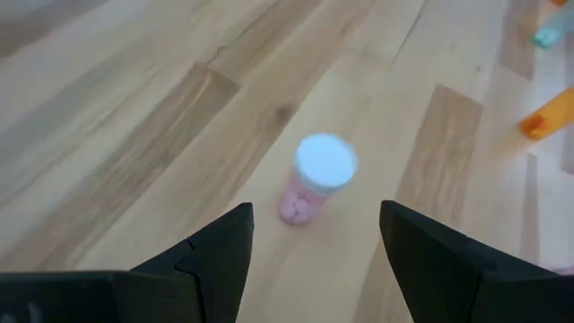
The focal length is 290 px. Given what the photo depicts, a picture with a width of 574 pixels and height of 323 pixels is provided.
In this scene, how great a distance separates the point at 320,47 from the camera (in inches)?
9.92

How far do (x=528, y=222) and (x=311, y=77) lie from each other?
0.629 feet

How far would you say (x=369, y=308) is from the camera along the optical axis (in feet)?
0.514

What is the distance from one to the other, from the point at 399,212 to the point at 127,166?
14.9cm

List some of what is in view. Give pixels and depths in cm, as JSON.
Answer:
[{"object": "upright pink bottle", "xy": [313, 179], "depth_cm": 12.0}]

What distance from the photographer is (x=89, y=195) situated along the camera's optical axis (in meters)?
0.155

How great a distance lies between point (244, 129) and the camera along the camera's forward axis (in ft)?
0.642

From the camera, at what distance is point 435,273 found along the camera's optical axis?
0.072 meters

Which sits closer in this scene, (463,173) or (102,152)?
(102,152)

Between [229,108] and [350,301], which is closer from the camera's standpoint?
[350,301]

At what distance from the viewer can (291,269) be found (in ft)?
0.519

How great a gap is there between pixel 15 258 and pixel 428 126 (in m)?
0.269

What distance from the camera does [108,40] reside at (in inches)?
8.21

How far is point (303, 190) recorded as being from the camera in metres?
0.133

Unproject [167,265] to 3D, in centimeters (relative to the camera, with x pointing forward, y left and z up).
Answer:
(6.1, 2.6, -2.1)

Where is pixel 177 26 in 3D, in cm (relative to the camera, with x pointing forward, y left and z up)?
(23.0, 9.0, 11.0)

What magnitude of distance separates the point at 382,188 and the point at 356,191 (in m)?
0.019

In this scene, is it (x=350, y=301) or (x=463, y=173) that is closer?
(x=350, y=301)
